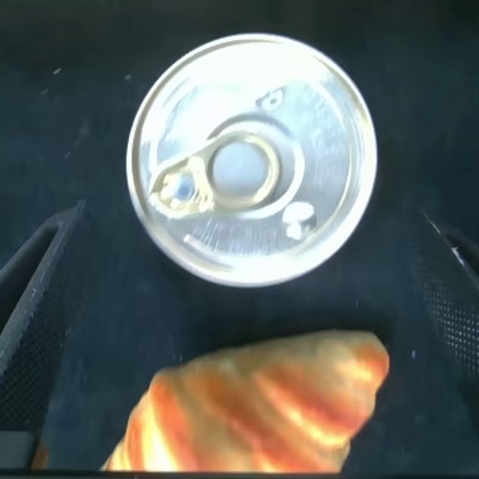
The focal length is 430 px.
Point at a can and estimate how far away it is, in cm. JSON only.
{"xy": [250, 157], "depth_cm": 11.7}
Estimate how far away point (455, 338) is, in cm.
9.9
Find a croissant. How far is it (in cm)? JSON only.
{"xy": [252, 407], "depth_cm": 14.6}
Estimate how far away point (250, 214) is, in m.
0.122
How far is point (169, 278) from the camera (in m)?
0.163
